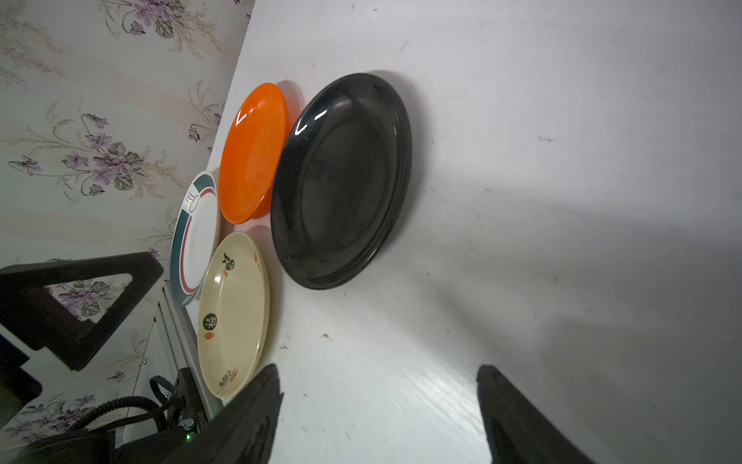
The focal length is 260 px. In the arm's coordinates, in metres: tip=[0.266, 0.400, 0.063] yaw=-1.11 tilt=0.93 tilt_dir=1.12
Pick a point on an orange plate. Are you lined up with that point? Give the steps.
Orange plate: pixel (259, 131)
Where the gripper would land, going straight down: (441, 354)
Error right in the picture ≈ -0.209 m
Error up in the picture ≈ 0.199 m
Picture right, in the arm's axes = (cos(yaw), sin(yaw)) = (cos(-1.11), sin(-1.11)) = (0.445, -0.896)
Picture up, in the arm's axes = (-sin(yaw), cos(yaw)) = (0.896, 0.445)
Move = error right · picture right + error up · picture up = -0.209 · (0.445, -0.896) + 0.199 · (0.896, 0.445) = (0.085, 0.276) m
New position = tip + move = (0.266, 0.400) + (0.085, 0.276) = (0.351, 0.676) m
Length of the move = √(0.085² + 0.276²) = 0.289 m
Lined up (within 0.02 m)? 0.289 ≥ 0.02, so no
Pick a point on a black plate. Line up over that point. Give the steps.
Black plate: pixel (341, 181)
Where the gripper would land, going straight down: (441, 354)
Error right in the picture ≈ -0.077 m
Error up in the picture ≈ 0.110 m
Picture right, in the arm's axes = (cos(yaw), sin(yaw)) = (cos(-1.11), sin(-1.11)) = (0.445, -0.896)
Picture up, in the arm's axes = (-sin(yaw), cos(yaw)) = (0.896, 0.445)
Move = error right · picture right + error up · picture up = -0.077 · (0.445, -0.896) + 0.110 · (0.896, 0.445) = (0.064, 0.118) m
New position = tip + move = (0.266, 0.400) + (0.064, 0.118) = (0.330, 0.518) m
Length of the move = √(0.064² + 0.118²) = 0.134 m
Lined up before the move (within 0.02 m)? 0.134 ≥ 0.02, so no
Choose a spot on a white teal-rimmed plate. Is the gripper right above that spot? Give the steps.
White teal-rimmed plate: pixel (197, 226)
Where the gripper would land, going straight down: (441, 354)
Error right in the picture ≈ -0.400 m
Error up in the picture ≈ 0.123 m
Picture right, in the arm's axes = (cos(yaw), sin(yaw)) = (cos(-1.11), sin(-1.11)) = (0.445, -0.896)
Picture up, in the arm's axes = (-sin(yaw), cos(yaw)) = (0.896, 0.445)
Move = error right · picture right + error up · picture up = -0.400 · (0.445, -0.896) + 0.123 · (0.896, 0.445) = (-0.068, 0.413) m
New position = tip + move = (0.266, 0.400) + (-0.068, 0.413) = (0.198, 0.813) m
Length of the move = √((-0.068)² + 0.413²) = 0.419 m
Lined up (within 0.02 m)? 0.419 ≥ 0.02, so no
